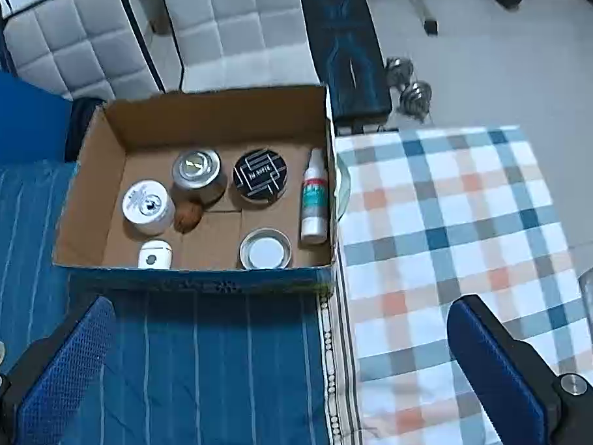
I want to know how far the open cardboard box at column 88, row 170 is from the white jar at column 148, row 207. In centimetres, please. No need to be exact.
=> 10 centimetres.
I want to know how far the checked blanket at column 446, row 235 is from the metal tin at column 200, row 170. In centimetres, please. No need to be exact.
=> 32 centimetres.
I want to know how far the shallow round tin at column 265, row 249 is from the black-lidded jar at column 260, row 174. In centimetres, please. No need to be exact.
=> 10 centimetres.
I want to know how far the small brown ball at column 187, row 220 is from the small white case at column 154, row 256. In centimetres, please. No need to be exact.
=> 7 centimetres.
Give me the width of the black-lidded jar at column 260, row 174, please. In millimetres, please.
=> 71 millimetres.
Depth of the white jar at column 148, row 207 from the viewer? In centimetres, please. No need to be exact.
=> 50 centimetres.
